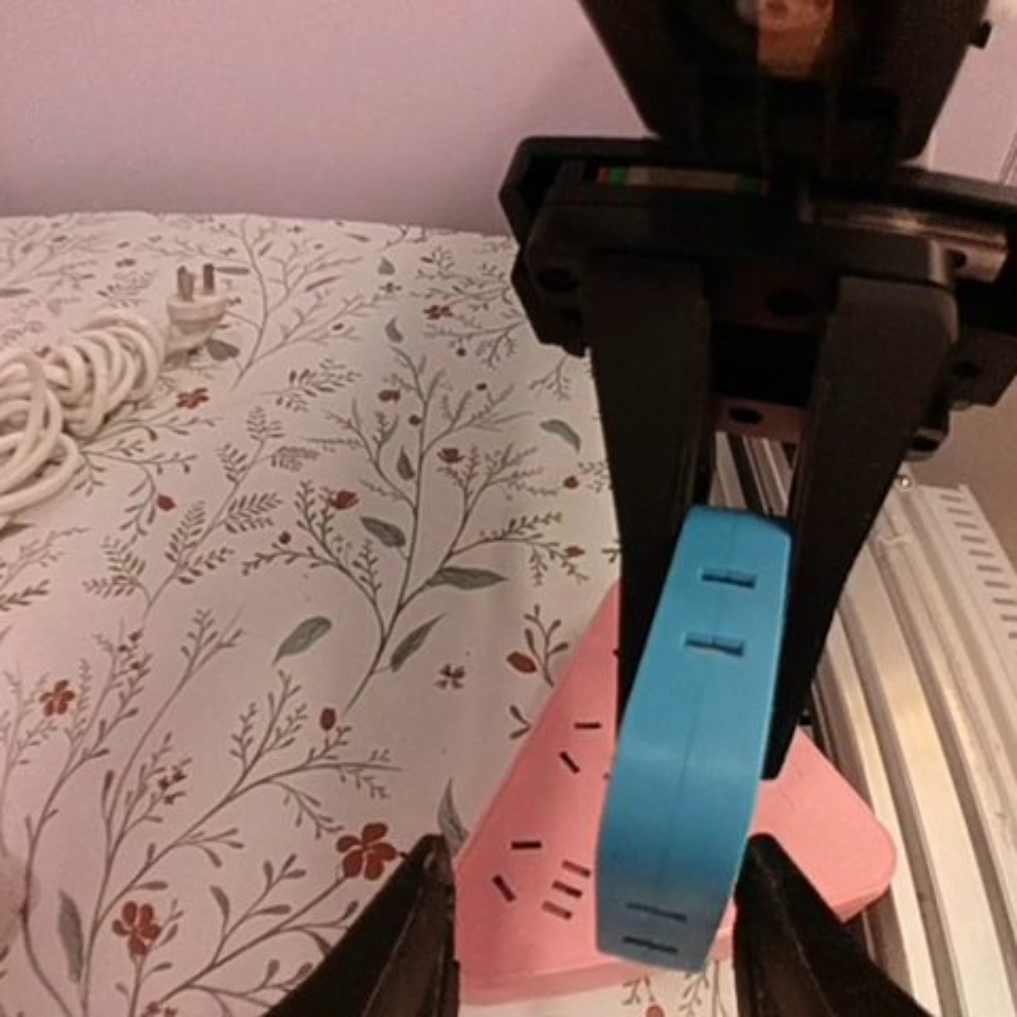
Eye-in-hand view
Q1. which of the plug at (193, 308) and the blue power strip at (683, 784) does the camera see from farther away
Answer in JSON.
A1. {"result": "plug"}

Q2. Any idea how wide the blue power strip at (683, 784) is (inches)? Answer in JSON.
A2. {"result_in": 0.6}

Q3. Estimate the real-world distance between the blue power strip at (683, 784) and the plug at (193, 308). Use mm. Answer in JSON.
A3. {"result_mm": 363}

